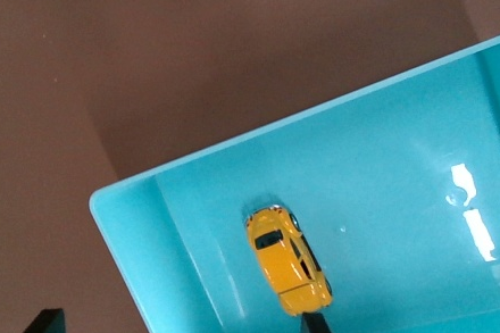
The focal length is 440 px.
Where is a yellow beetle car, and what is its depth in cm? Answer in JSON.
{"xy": [289, 265], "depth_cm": 37.5}
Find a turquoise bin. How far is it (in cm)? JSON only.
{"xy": [428, 181], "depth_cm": 36.0}
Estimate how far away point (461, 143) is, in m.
0.347
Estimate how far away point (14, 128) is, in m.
0.457
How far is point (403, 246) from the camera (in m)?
0.378
